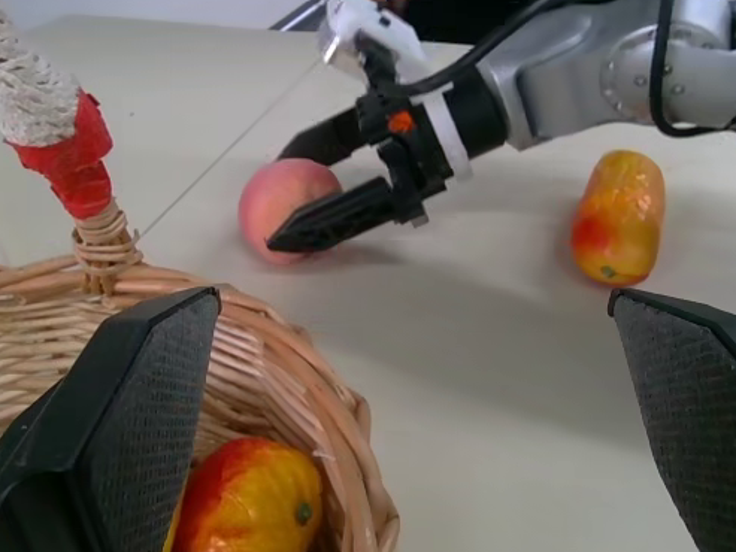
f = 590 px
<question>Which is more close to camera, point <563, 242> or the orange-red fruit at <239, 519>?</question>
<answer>orange-red fruit at <239, 519></answer>
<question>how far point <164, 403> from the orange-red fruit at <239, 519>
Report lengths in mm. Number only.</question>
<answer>109</answer>
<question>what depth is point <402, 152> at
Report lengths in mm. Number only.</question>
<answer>307</answer>
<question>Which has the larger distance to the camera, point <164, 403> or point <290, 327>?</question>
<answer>point <290, 327></answer>
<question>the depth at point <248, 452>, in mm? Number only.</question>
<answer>186</answer>
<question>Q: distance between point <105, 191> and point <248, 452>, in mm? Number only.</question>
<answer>91</answer>
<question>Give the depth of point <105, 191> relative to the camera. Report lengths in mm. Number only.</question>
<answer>173</answer>
